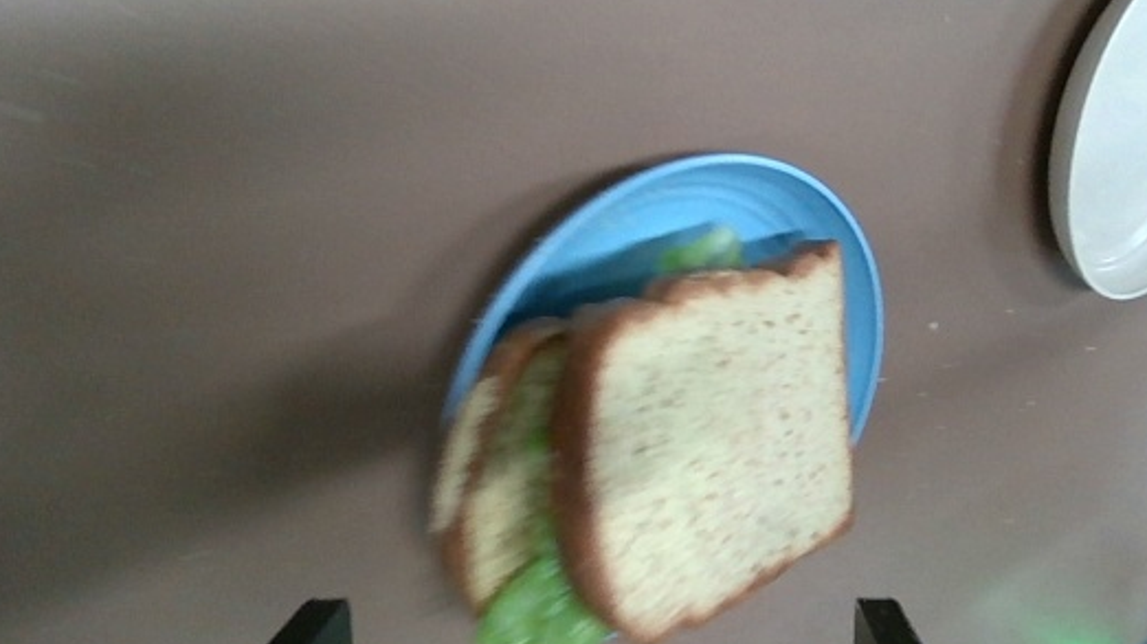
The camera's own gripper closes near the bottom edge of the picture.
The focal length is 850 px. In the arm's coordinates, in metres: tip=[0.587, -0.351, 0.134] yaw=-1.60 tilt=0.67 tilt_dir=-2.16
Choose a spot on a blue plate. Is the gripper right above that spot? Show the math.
Blue plate: pixel (600, 253)
Spot straight below the gripper: (375, 340)
Error right in the picture ≈ 0.081 m
Error up in the picture ≈ 0.013 m
Picture right, in the arm's axes = (cos(yaw), sin(yaw)) = (cos(-1.60), sin(-1.60)) = (-0.029, -1.000)
Picture up, in the arm's axes = (-sin(yaw), cos(yaw)) = (1.000, -0.029)
Move = error right · picture right + error up · picture up = 0.081 · (-0.029, -1.000) + 0.013 · (1.000, -0.029) = (0.011, -0.081) m
New position = tip + move = (0.587, -0.351) + (0.011, -0.081) = (0.598, -0.432) m
Length of the move = √(0.011² + (-0.081)²) = 0.082 m
Lined up (within 0.02 m)? 0.082 ≥ 0.02, so no
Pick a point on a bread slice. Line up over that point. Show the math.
Bread slice: pixel (699, 429)
Spot straight below the gripper: (375, 340)
Error right in the picture ≈ 0.081 m
Error up in the picture ≈ -0.030 m
Picture right, in the arm's axes = (cos(yaw), sin(yaw)) = (cos(-1.60), sin(-1.60)) = (-0.029, -1.000)
Picture up, in the arm's axes = (-sin(yaw), cos(yaw)) = (1.000, -0.029)
Move = error right · picture right + error up · picture up = 0.081 · (-0.029, -1.000) + (-0.030) · (1.000, -0.029) = (-0.032, -0.080) m
New position = tip + move = (0.587, -0.351) + (-0.032, -0.080) = (0.555, -0.431) m
Length of the move = √((-0.032)² + (-0.080)²) = 0.086 m
Lined up to begin with (within 0.02 m)? 0.086 ≥ 0.02, so no
